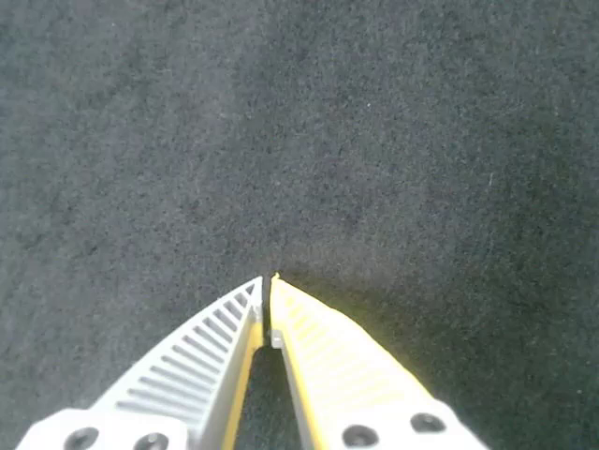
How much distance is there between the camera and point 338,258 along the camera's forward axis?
12.9 cm

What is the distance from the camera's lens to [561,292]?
5.28 inches

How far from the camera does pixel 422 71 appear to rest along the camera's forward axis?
0.140m

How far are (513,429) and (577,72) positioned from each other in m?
0.115

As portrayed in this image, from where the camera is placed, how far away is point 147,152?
13.5 centimetres

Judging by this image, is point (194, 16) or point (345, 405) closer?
point (345, 405)

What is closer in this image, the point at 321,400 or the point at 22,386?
the point at 321,400

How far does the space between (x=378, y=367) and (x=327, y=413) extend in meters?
0.017

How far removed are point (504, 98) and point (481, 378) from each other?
8.8 centimetres

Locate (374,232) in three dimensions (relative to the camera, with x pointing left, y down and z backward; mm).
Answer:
(-26, 4, -131)

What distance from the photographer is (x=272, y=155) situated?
0.134 meters

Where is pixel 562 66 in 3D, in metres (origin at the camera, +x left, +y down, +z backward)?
(-0.090, -0.051, -0.141)

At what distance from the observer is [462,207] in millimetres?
136

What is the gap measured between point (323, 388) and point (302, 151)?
7.4 centimetres

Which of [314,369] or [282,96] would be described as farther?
[282,96]

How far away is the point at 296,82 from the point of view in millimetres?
138

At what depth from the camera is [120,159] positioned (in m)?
0.135

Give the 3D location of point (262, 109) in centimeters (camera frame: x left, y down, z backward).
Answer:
(0.9, -3.5, -13.7)

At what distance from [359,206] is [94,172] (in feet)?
0.275

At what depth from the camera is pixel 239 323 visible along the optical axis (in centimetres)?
10.4

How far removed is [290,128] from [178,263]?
0.179ft
